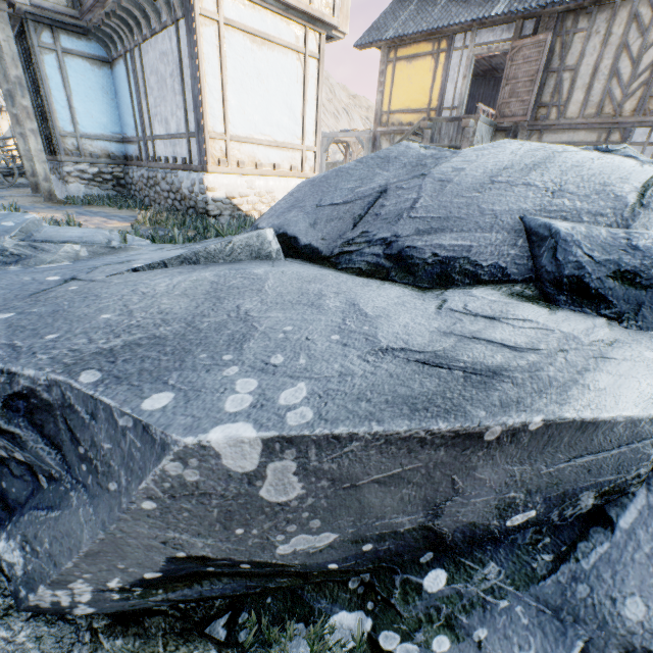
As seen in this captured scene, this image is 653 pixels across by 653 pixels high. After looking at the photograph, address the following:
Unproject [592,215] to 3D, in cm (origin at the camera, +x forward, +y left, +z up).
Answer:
(307, -250, 104)

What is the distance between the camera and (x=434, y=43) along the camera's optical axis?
11.8 meters

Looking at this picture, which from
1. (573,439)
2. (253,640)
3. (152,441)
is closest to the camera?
(152,441)

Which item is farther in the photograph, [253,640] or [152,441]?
[253,640]

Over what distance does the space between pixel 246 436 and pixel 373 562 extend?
5.55 ft

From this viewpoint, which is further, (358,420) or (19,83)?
(19,83)

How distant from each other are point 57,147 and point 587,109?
48.8 feet

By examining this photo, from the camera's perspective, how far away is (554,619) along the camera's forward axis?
2.14 meters

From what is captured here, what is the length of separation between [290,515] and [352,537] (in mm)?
532

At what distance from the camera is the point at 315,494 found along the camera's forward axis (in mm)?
1800

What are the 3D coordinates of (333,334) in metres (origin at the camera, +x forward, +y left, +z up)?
(2.21, -0.04, -0.05)

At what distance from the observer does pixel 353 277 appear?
10.2 feet

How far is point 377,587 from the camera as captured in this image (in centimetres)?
247

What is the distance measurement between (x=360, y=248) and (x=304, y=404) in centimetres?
235

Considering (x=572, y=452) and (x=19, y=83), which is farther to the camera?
(x=19, y=83)

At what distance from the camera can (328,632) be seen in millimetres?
2488

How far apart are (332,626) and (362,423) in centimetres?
206

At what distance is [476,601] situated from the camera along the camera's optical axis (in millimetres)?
2266

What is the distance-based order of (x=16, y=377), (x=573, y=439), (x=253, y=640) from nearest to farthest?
(x=16, y=377)
(x=573, y=439)
(x=253, y=640)

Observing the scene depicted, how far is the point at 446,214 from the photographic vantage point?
3.47 meters

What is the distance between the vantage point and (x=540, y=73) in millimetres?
9891

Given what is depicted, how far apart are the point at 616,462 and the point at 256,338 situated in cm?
236

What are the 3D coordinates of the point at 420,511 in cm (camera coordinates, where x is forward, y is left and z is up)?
(206, -60, -117)
